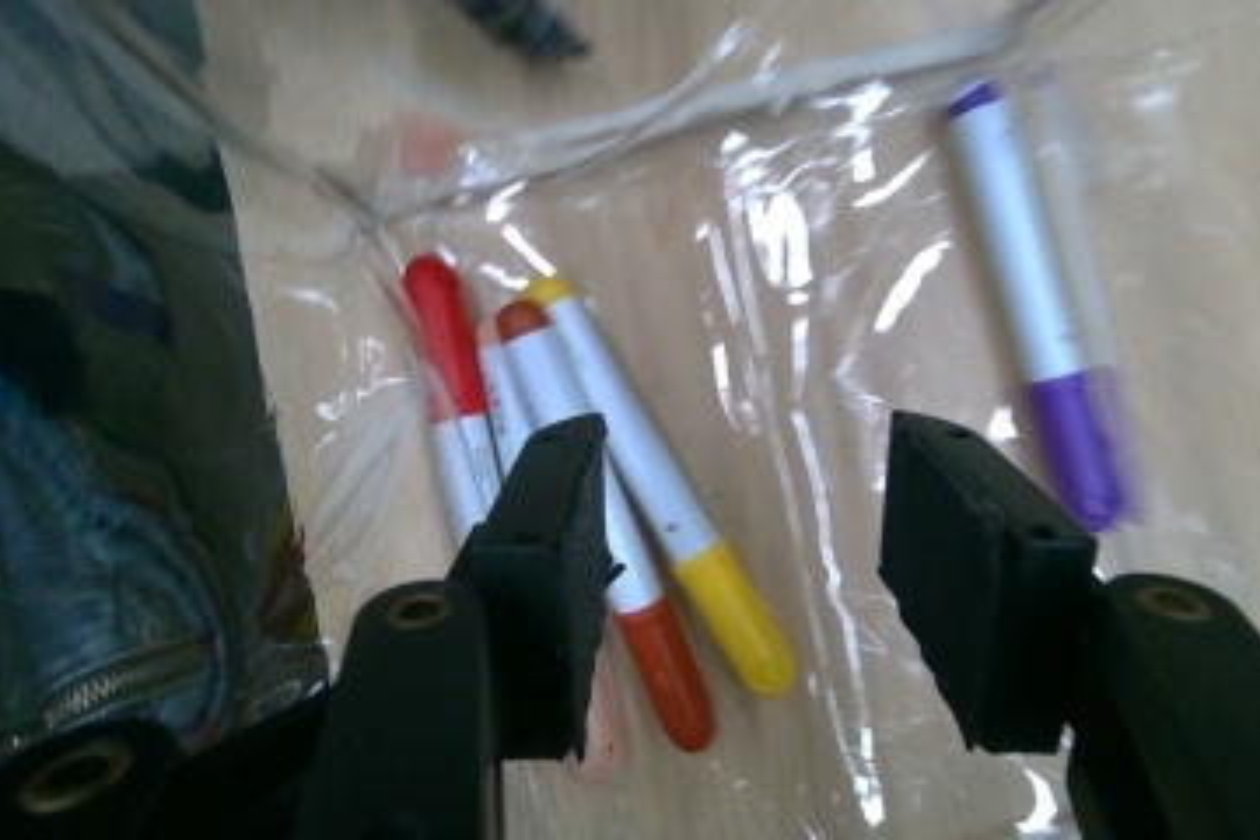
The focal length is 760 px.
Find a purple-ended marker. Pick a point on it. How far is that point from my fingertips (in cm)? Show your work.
Where the fingertips would meet: at (741, 464), depth ~ 11.2 cm
Purple-ended marker: at (988, 152), depth ~ 21.8 cm
Ahead = object depth - fingertip depth = 21.8 - 11.2 = 10.6 cm
Right of the fingertips ~ 8.0 cm
Down from the fingertips ~ -8.4 cm
Total distance = sqrt(ahead**2 + right**2 + down**2) = sqrt(10.6**2 + 8.0**2 + (-8.4)**2) = 15.7 cm
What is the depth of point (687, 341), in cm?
22.6
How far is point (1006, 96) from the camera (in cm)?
22.9
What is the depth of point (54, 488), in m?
0.269
